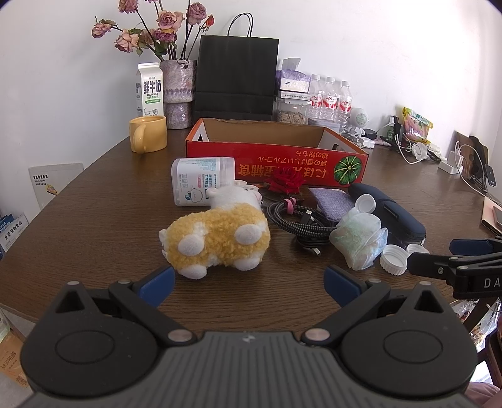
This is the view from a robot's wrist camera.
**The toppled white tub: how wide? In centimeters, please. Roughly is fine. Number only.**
8

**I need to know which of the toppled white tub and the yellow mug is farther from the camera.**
yellow mug

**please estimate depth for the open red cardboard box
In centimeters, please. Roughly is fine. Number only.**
38

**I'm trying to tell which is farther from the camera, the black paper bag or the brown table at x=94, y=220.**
black paper bag

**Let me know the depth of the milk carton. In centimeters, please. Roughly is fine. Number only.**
60

